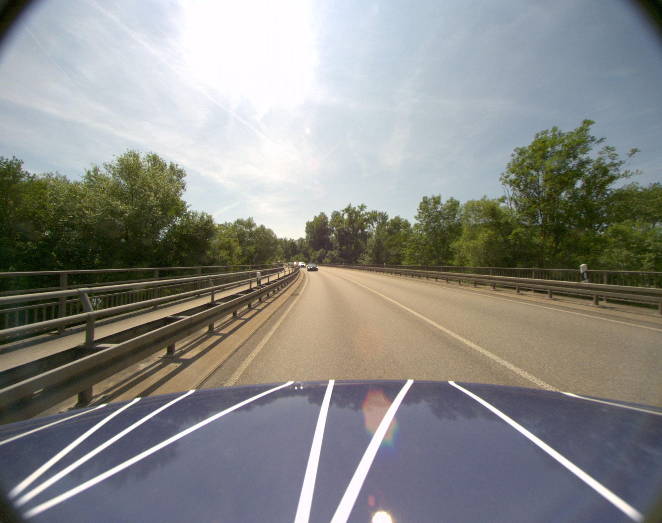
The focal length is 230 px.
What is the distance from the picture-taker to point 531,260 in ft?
53.0

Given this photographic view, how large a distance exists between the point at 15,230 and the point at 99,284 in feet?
18.0

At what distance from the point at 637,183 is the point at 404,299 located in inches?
3486

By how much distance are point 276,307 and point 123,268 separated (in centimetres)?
1573

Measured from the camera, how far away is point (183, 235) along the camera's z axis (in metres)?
20.0

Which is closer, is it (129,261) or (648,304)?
(648,304)

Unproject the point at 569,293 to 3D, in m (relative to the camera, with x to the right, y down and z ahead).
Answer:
(7.28, 0.90, 7.12)

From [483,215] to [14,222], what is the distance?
31.4 metres

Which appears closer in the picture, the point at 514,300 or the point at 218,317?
the point at 218,317

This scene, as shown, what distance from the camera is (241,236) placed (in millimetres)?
54979

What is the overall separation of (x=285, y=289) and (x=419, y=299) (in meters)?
7.90

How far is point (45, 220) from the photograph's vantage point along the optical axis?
1558 centimetres

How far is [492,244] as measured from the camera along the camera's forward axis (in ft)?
54.1

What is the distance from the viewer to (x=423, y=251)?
1429 inches

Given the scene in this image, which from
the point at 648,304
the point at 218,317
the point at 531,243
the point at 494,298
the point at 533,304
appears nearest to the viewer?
the point at 218,317

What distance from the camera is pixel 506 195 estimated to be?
1719cm

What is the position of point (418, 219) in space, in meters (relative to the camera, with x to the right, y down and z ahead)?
(12.97, -6.64, 34.78)

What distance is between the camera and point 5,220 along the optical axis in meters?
14.1

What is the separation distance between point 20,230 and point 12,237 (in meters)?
0.65

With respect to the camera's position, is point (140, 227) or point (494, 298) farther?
point (140, 227)

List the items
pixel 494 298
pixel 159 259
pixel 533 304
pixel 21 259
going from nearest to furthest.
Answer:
1. pixel 533 304
2. pixel 494 298
3. pixel 21 259
4. pixel 159 259

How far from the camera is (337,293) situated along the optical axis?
12.6 meters

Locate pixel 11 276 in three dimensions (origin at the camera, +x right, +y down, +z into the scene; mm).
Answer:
(-19381, 776, 14034)
